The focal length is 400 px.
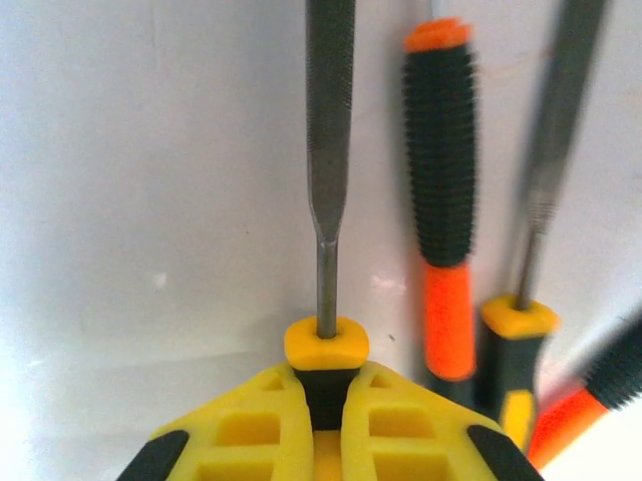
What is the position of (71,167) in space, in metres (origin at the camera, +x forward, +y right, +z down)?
(0.074, -0.048, -0.014)

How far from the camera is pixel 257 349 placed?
0.10m

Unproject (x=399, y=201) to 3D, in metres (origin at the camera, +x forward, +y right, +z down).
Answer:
(0.086, 0.017, -0.008)

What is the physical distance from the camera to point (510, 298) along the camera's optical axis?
10.0 centimetres

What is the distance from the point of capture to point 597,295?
107 millimetres

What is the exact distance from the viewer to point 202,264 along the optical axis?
87 millimetres

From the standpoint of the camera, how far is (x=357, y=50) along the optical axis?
0.07 meters

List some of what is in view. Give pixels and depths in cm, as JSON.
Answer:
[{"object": "slim grey file", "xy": [329, 149], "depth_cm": 7.1}]

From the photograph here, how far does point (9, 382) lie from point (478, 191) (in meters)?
0.12

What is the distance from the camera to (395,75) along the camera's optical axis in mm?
74

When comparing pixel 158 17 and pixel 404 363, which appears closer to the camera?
pixel 158 17

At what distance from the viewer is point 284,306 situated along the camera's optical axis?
0.09m

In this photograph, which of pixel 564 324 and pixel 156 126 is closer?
pixel 156 126

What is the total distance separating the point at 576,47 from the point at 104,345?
4.73 inches

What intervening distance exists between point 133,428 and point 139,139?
7.9 centimetres

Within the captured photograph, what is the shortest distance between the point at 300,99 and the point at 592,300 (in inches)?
3.75

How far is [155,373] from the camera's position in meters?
0.10

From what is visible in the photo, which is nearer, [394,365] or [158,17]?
[158,17]
